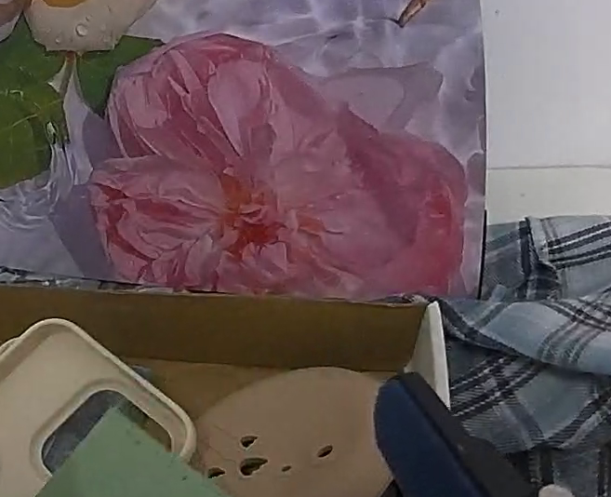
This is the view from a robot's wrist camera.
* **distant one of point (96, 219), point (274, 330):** point (96, 219)
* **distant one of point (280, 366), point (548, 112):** point (548, 112)
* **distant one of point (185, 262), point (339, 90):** point (185, 262)
